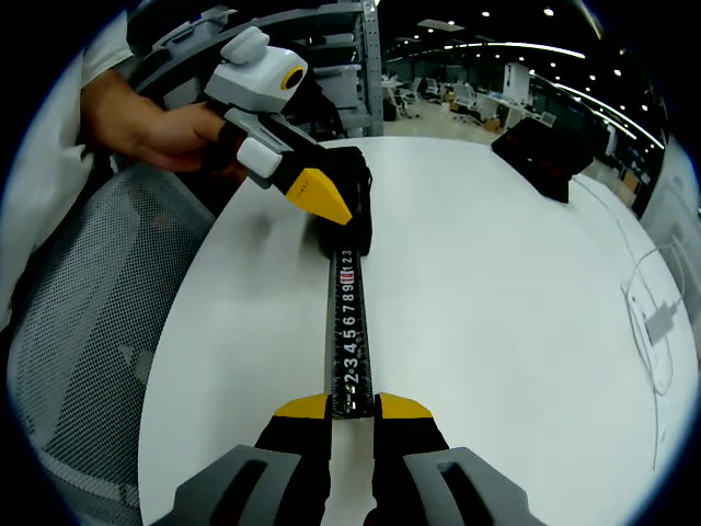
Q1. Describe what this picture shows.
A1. A gripper holds the end of a black tape measure stretched over a white table, while a person at the left holds another yellow-tipped gripper at the tape's case, with an office in the background.

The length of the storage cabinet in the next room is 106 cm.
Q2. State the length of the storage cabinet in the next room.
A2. 106 cm

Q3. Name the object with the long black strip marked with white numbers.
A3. a tape measure

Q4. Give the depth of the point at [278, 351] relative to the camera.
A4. 15.8 cm

